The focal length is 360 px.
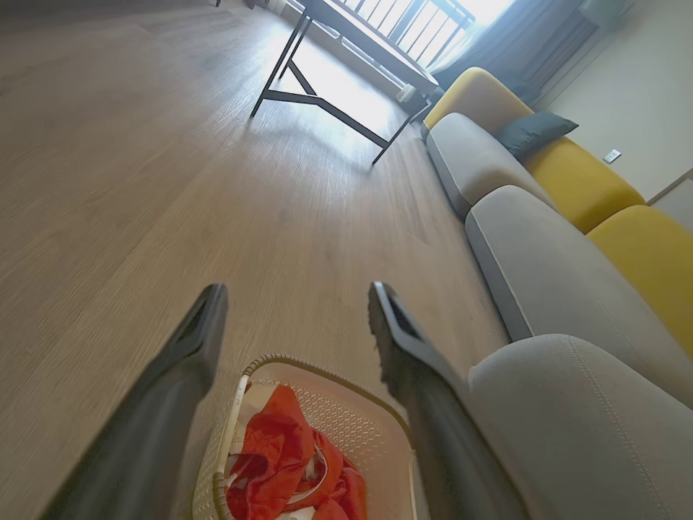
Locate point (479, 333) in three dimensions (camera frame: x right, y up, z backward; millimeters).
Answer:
(447, -248, -1259)

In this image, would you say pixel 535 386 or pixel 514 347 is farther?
pixel 514 347

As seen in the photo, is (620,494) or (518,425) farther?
(518,425)

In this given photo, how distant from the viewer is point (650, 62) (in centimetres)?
258.5

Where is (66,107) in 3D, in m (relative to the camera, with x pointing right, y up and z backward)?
(-0.697, 0.381, -0.780)

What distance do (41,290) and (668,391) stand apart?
1419 millimetres

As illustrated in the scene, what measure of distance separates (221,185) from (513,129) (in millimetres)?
2499

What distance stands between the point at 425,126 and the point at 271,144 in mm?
2026

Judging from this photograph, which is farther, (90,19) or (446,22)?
(446,22)

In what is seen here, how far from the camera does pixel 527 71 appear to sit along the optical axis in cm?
343.5

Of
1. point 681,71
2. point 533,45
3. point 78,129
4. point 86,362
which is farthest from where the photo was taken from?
point 533,45

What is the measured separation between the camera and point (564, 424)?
0.61m

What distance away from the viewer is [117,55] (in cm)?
106.9

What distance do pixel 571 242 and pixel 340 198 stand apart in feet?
2.94

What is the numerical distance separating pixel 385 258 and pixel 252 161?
0.55 m

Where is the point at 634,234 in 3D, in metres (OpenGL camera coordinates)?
(1.341, 0.122, -1.751)

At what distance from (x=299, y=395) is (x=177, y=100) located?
3.440ft

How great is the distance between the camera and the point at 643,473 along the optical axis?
0.52 meters

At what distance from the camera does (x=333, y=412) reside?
572 millimetres

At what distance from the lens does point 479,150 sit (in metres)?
2.12

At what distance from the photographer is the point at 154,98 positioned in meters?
1.03

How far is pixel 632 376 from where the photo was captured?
0.69m

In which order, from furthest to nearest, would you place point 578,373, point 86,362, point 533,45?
1. point 533,45
2. point 578,373
3. point 86,362
